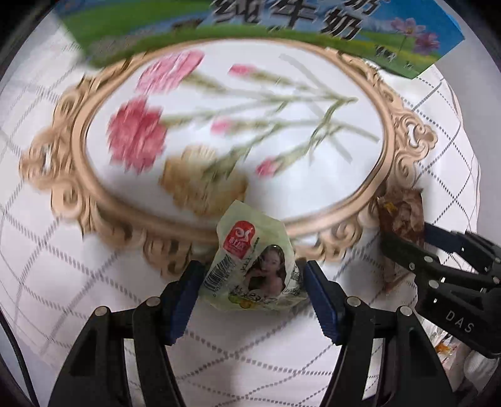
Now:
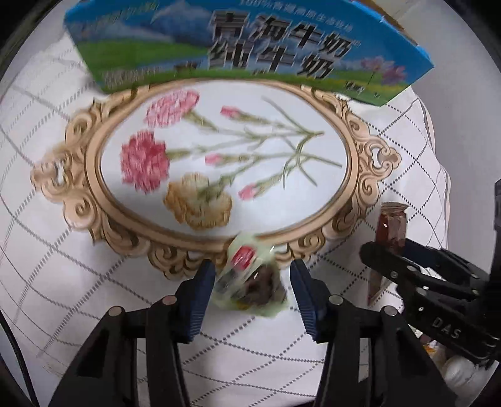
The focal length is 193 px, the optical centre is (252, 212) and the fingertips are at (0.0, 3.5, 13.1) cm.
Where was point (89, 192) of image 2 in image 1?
[76, 177]
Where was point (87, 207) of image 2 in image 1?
[75, 194]
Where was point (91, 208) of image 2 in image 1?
[79, 195]
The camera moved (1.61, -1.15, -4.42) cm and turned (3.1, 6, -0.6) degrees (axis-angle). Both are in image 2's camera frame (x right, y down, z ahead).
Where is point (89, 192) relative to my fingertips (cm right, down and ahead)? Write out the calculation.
Match in image 1: (76, 177)
Lens distortion: significant, but it mostly cancels in the depth
Without the rotation = (76, 177) rotated by (-3.1, -6, 0.6) degrees = (37, 182)
Disparity in x = 37 - 89 = -52 px
Pixels from centre = 37 - 252 = -215 px
Depth = (focal length × move right - pixels from centre × move ahead) / disparity = (193 × 1.61 - (-215) × (-4.42)) / (-52) = (310.73 - 950.3) / (-52) = -639.57 / (-52) = 12.3 cm
Right of the camera ≈ -14.2 cm
Down from the camera ≈ -1.8 cm
Offset = (right, down, depth) - fingertips = (-14.2, -1.8, 12.3) - (0.0, 3.5, 13.1) = (-14.2, -5.3, -0.8) cm
Between the fingers? no
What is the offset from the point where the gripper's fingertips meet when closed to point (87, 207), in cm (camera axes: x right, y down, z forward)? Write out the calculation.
Match in image 1: (75, 194)
Lens distortion: significant, but it mostly cancels in the depth
Without the rotation = (75, 194) rotated by (-3.1, -6, 0.6) degrees = (35, 201)
Disparity in x = 35 - 87 = -52 px
Pixels from centre = 35 - 252 = -217 px
Depth = (focal length × move right - pixels from centre × move ahead) / disparity = (193 × 1.61 - (-217) × (-4.42)) / (-52) = (310.73 - 959.14) / (-52) = -648.41 / (-52) = 12.5 cm
Right of the camera ≈ -14.7 cm
Down from the camera ≈ -0.5 cm
Offset = (right, down, depth) - fingertips = (-14.7, -0.5, 12.5) - (0.0, 3.5, 13.1) = (-14.7, -4.0, -0.6) cm
Between the fingers? no
